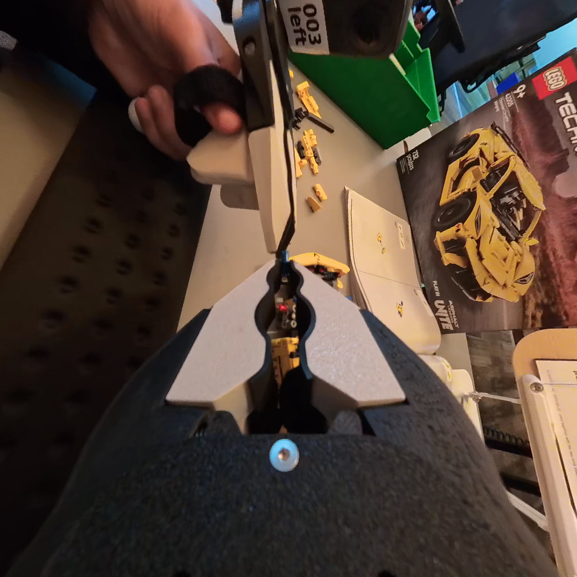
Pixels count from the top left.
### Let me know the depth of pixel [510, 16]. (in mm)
872

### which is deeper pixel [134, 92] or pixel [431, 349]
pixel [431, 349]

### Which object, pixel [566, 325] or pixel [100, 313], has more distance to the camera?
pixel [566, 325]

